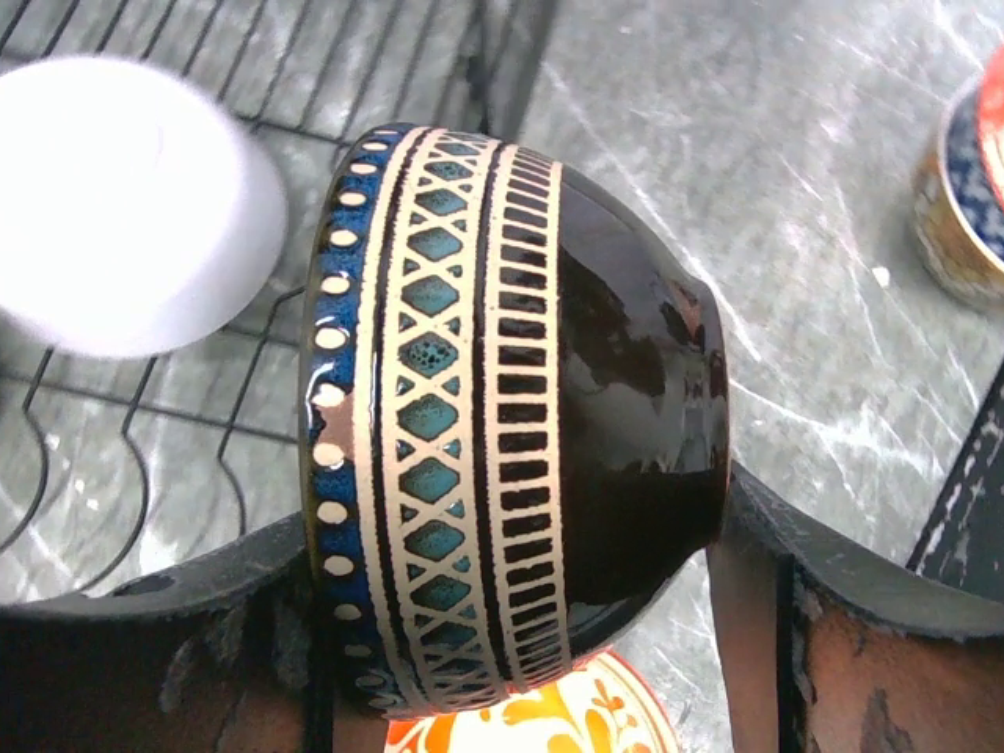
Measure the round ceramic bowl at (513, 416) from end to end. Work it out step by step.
True size ≈ 8.7 cm
Endpoints: (504, 143), (522, 690)
Size in the image = √((522 − 504)² + (690 − 143)²) = 547 px
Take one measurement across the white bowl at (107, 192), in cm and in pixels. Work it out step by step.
True size ≈ 9.9 cm
Endpoints: (0, 308), (210, 98)
Size in the image = √((210 − 0)² + (308 − 98)²) = 297 px
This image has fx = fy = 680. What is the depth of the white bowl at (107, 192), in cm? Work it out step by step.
Distance = focal length × true size / size in the image = 680 × 9.9 / 297 = 22.7 cm
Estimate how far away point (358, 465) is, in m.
0.084
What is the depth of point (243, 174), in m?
0.242
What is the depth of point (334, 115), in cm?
31.5
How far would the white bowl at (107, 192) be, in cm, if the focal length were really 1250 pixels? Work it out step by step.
Distance = focal length × true size / size in the image = 1250 × 9.9 / 297 = 41.7 cm
